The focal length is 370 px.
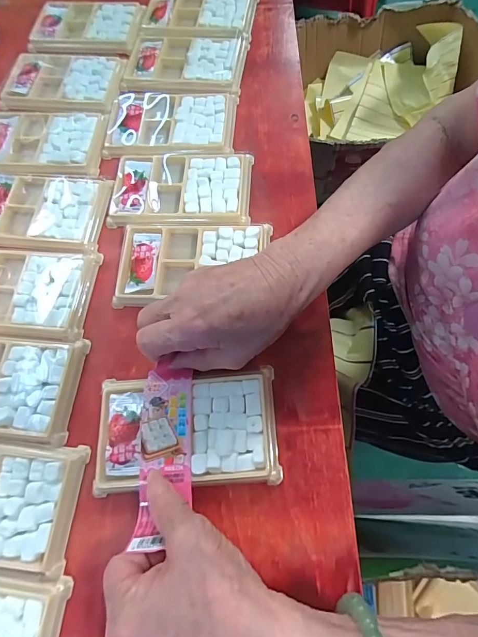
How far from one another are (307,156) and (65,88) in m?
0.283

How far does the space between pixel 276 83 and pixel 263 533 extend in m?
0.416

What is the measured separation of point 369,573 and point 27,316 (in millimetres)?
388

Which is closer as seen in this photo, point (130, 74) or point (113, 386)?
point (113, 386)

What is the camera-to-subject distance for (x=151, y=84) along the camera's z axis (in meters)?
0.380

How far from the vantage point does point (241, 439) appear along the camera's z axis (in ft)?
0.969

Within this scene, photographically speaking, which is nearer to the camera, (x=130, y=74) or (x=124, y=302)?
(x=124, y=302)

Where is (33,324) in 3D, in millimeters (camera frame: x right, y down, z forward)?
(-174, 0, 337)

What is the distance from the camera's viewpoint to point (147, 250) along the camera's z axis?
0.337 m

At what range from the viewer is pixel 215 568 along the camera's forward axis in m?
0.224

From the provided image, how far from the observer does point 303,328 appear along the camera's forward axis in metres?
0.313

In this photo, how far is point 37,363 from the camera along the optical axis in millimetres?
329

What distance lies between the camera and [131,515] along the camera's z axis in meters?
0.314

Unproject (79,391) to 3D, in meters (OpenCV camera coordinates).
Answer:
(-0.129, 0.054, 0.333)

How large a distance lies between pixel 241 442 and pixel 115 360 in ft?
0.416

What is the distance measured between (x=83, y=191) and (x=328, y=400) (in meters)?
0.297

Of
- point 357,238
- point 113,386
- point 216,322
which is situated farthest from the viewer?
point 113,386

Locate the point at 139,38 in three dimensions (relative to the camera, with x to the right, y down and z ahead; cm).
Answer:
(-11.8, -33.5, 39.5)

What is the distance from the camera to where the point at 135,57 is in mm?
392

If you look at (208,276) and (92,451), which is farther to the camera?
(92,451)

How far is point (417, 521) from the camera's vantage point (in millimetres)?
589

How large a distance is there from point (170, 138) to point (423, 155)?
0.796 ft

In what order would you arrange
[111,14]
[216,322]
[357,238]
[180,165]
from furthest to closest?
[111,14]
[180,165]
[357,238]
[216,322]
